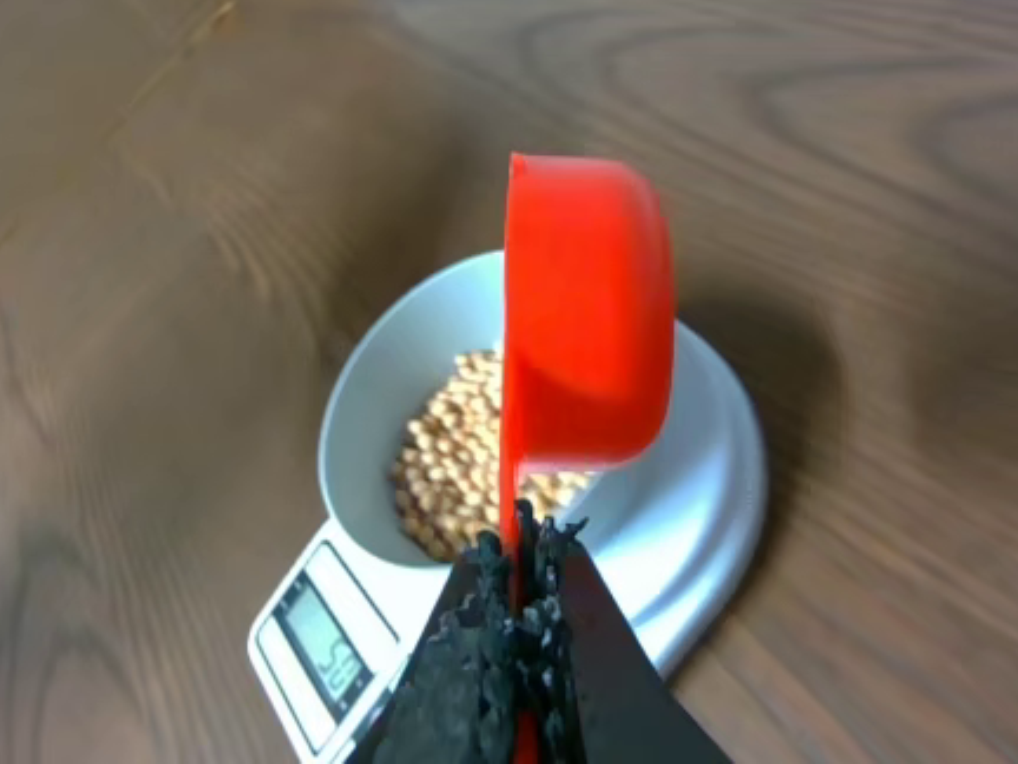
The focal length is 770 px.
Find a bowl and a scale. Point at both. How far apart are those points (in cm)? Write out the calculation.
Bowl: pixel (444, 324), depth ~ 30.2 cm
Scale: pixel (675, 515), depth ~ 24.5 cm
Gap across the image ~ 10.0 cm
Depth gap = 30.2 - 24.5 = 5.7 cm
Total distance = sqrt(gap across the image**2 + depth gap**2) = sqrt(10.0**2 + 5.7**2) = 11.5 cm
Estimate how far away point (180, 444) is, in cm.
47.1
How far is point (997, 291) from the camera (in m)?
0.271
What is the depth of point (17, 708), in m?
0.414
